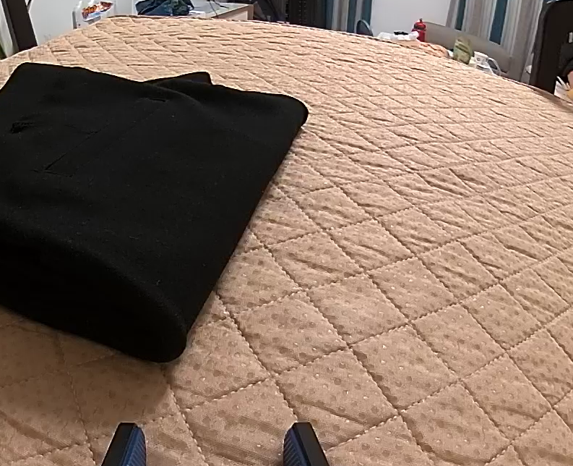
So how far away from us is the point at 104,216 in this picture?
1) 2.2 inches 2) 3.6 inches 3) 6.2 inches
3)
In this picture, how far from the camera is the point at 184,204?
1) 3.1 inches 2) 6.8 inches
2)
Under 45 inches from the camera, the point at 98,19?
1) No 2) Yes
1)
Can you tell how far the point at 527,292 is from the camera?
1) 1.6 inches 2) 3.5 inches 3) 16.3 inches 4) 7.5 inches
4)
